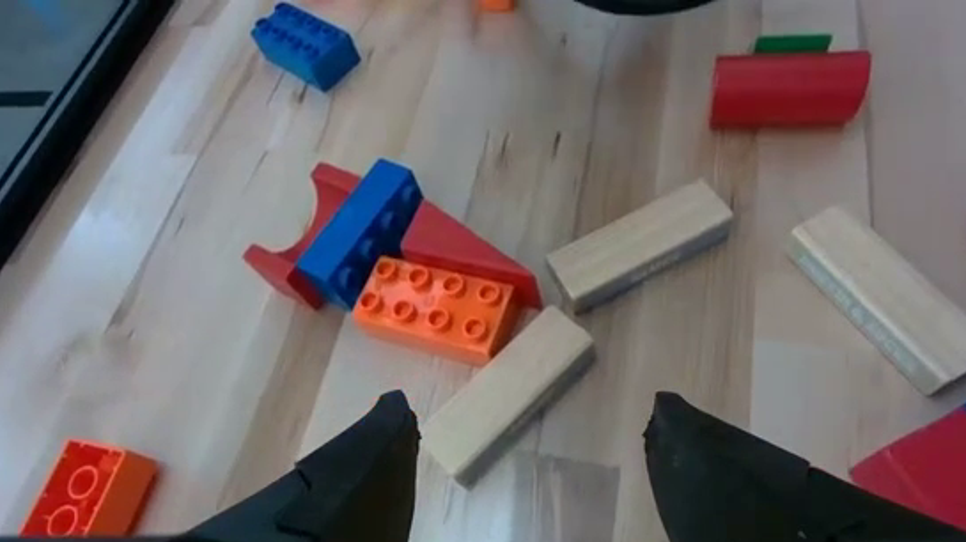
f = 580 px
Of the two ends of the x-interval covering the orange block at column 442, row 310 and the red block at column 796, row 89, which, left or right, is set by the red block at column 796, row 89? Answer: right
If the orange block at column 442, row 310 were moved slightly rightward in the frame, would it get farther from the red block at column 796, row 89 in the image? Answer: no
